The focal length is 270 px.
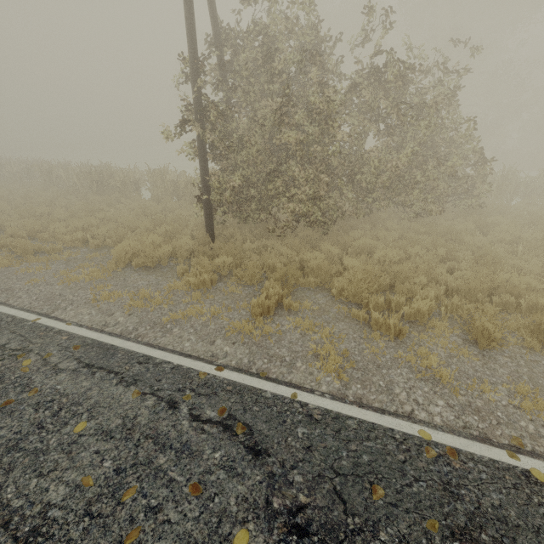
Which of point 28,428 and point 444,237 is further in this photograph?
point 444,237

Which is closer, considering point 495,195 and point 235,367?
point 235,367

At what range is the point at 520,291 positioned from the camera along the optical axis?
19.4ft

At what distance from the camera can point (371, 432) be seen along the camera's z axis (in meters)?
3.32

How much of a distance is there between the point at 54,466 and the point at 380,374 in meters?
4.32

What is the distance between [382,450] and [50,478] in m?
3.59

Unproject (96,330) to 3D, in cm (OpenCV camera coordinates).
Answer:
(-336, 111, 520)

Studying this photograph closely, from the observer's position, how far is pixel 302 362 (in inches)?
179

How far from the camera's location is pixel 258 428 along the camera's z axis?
3.35 metres

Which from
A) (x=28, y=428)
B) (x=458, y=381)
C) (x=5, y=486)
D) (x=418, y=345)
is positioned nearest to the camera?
(x=5, y=486)

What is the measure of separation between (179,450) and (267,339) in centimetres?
232

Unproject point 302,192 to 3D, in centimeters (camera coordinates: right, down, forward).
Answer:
(94, -247, 844)

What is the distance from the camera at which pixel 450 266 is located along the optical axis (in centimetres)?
763

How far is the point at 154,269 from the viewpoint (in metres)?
7.72

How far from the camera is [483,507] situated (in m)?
2.62

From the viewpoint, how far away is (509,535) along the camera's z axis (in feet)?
7.97

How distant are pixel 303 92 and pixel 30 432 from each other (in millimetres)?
9686

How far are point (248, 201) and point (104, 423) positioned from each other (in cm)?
750

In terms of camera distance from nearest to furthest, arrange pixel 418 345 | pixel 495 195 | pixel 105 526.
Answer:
pixel 105 526, pixel 418 345, pixel 495 195

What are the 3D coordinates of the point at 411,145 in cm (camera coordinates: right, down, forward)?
(407, -368, 793)

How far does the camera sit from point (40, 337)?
16.2 ft

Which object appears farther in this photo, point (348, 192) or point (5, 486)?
point (348, 192)

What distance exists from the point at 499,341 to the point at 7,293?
10.5 metres
